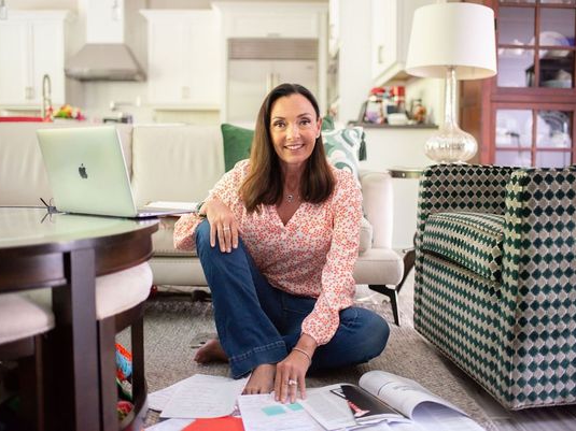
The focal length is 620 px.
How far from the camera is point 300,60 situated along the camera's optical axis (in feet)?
22.3

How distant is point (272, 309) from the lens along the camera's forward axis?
1.79 meters

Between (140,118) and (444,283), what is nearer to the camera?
(444,283)

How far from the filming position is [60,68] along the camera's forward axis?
682cm

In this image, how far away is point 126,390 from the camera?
1389 mm

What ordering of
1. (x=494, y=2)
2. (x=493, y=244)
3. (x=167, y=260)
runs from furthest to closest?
(x=494, y=2)
(x=167, y=260)
(x=493, y=244)

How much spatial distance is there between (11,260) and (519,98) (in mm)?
3248

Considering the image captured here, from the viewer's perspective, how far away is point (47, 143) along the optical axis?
4.71 ft

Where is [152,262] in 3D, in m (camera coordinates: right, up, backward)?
(-0.52, -0.18, -2.36)

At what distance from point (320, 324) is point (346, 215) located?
0.30 metres

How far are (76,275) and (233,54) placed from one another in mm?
6051

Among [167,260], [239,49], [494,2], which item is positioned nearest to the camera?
[167,260]

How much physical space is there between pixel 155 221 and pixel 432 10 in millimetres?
1933

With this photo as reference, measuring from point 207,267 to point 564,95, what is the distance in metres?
2.75

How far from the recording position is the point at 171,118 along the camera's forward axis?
726 centimetres

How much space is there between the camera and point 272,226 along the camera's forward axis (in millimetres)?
1728

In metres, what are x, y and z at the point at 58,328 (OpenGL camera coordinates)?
(-0.38, -0.19, -1.02)

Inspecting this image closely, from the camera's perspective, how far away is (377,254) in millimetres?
2349

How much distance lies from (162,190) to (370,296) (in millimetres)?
1099

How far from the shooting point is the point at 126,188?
1.29 metres

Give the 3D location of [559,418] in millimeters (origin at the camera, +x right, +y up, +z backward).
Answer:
(674, -506, -1528)

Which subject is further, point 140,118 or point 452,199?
point 140,118

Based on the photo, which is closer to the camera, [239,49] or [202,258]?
[202,258]
